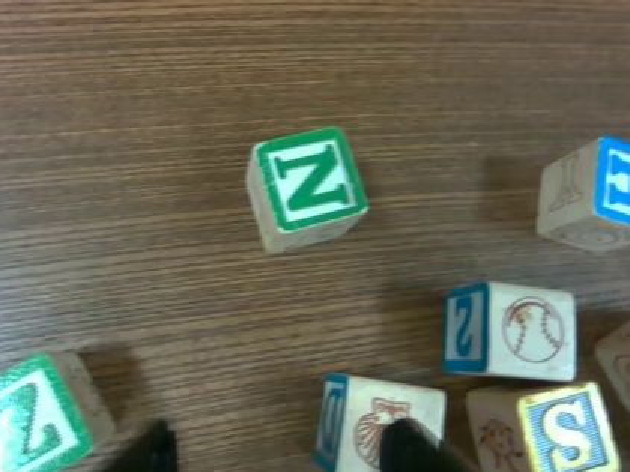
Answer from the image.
Input: How far does the arm still need to advance before the fingertips are even with the yellow letter block at pixel (542, 427)?
1) 25.2 cm
2) 4.2 cm
3) 13.8 cm
4) 7.6 cm
Output: 2)
Input: How far does the arm still need to advance before the fingertips are even with the green cube at pixel (26, 423)?
1) 5.9 cm
2) 3.0 cm
3) 11.6 cm
4) 1.5 cm
Output: 2)
Input: Where is the green cube at pixel (26, 423) left-right relative to the gripper fingers, and how far?
1) 7.1 cm right
2) 7.1 cm left
Output: 2)
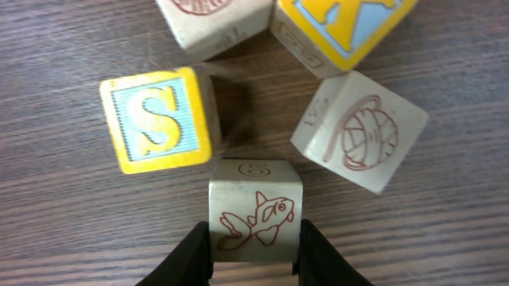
Input: Where is the cream picture block at pixel (255, 187) left-right relative to the gripper fingers, and how far?
Output: 0.1 cm right
